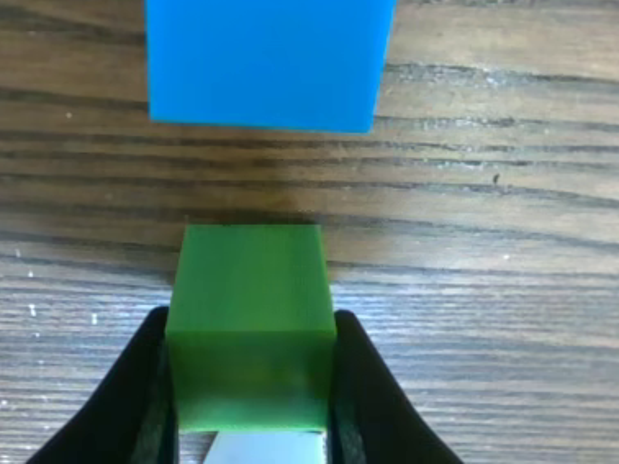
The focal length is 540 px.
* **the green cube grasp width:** 2.5 cm.
